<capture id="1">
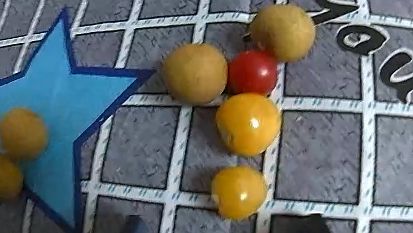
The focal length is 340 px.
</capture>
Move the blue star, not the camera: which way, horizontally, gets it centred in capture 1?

right

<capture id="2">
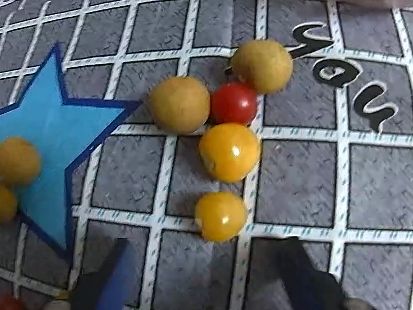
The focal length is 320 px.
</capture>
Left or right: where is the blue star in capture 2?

left

